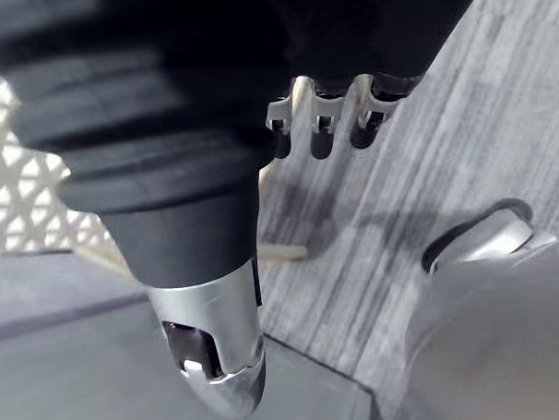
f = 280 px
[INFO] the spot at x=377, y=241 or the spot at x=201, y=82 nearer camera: The spot at x=201, y=82.
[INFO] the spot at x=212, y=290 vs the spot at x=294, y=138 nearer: The spot at x=212, y=290.
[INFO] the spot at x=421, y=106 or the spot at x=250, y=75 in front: The spot at x=250, y=75.
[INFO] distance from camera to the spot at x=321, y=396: 49.0 centimeters.
